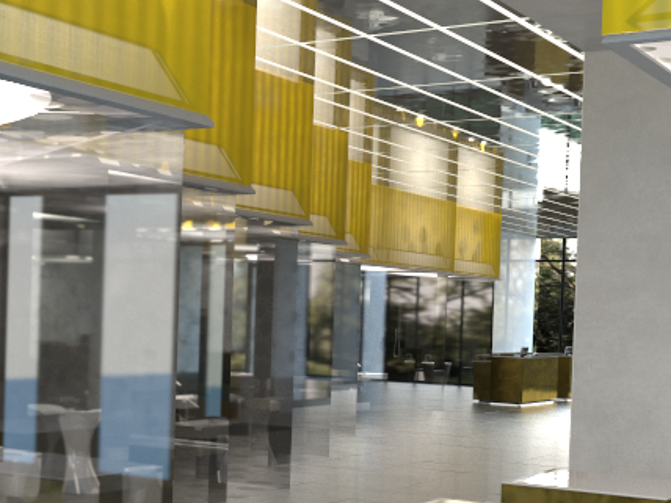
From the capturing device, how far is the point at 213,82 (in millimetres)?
14382

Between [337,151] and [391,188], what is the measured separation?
10.8 metres

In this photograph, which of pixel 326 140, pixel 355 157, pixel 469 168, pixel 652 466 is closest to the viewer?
pixel 652 466

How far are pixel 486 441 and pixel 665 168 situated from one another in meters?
16.2

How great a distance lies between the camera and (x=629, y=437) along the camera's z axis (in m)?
14.9

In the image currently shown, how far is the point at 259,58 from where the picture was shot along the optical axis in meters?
18.3

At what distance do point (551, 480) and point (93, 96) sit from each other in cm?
610

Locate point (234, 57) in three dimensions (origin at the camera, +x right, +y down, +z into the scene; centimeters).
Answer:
(-108, -209, 1478)

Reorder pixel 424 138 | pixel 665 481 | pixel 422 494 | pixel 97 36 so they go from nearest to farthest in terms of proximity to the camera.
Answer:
pixel 97 36
pixel 665 481
pixel 422 494
pixel 424 138

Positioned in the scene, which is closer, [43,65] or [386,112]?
[43,65]

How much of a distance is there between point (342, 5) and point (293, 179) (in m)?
4.83

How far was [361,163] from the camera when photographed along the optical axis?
30.0 metres

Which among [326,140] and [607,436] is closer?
[607,436]

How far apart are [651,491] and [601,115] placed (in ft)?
15.0

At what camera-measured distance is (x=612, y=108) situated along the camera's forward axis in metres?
15.2

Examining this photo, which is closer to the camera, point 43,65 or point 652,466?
point 43,65

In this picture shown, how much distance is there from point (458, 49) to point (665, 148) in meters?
3.67

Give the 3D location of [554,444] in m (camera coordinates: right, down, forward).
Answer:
(4.41, 4.12, 30.53)

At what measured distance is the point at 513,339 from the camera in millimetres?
53654

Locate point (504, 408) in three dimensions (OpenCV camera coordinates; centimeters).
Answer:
(480, 474, 4288)

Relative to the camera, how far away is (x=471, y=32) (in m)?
16.8

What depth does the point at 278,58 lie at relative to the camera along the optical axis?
18232mm

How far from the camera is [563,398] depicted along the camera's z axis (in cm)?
4947
